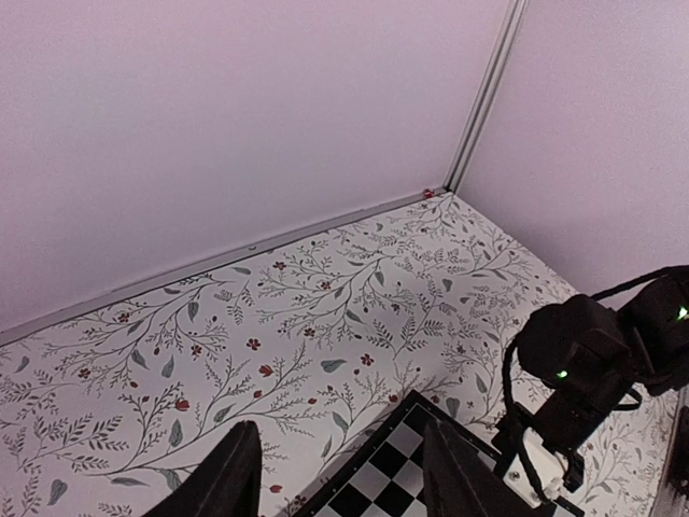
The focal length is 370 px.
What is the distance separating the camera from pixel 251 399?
0.376 metres

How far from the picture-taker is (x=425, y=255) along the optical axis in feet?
2.091

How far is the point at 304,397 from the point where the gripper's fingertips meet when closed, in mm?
321

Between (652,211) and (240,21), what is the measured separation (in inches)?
30.15

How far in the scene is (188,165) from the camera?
16.87 inches

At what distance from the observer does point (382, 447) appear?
13.64 inches

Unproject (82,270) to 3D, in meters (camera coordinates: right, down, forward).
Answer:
(-0.340, 0.023, 0.401)

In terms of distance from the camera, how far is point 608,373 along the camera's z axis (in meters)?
0.225

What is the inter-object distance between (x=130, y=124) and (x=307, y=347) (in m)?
0.337

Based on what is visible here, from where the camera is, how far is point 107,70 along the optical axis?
0.288m

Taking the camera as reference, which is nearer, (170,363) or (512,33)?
(170,363)

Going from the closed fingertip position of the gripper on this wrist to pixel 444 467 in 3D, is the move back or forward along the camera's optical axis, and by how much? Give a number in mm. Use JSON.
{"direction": "back", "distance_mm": 19}

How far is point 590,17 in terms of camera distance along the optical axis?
50.5cm

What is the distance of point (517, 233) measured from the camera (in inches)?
31.62

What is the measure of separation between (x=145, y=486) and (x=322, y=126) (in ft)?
1.699

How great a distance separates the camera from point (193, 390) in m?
0.366

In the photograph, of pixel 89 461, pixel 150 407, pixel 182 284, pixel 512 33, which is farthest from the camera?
pixel 512 33

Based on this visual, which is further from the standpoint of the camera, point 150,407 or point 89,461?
point 150,407

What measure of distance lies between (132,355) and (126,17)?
37.0 centimetres

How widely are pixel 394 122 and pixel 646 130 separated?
1.632 ft

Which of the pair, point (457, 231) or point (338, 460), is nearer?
point (338, 460)

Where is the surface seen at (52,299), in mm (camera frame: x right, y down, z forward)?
(-389, 63, 387)

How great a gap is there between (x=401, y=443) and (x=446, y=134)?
0.646 metres

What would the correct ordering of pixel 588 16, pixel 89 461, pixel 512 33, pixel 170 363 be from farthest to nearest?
pixel 512 33 > pixel 588 16 > pixel 170 363 > pixel 89 461

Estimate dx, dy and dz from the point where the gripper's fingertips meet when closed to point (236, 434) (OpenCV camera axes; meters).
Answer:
(-0.027, -0.007, -0.012)

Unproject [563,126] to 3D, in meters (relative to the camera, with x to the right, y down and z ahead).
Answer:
(0.463, -0.264, 0.638)

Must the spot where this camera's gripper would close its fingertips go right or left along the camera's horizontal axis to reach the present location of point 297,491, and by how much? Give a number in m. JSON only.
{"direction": "left", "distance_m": 0.043}
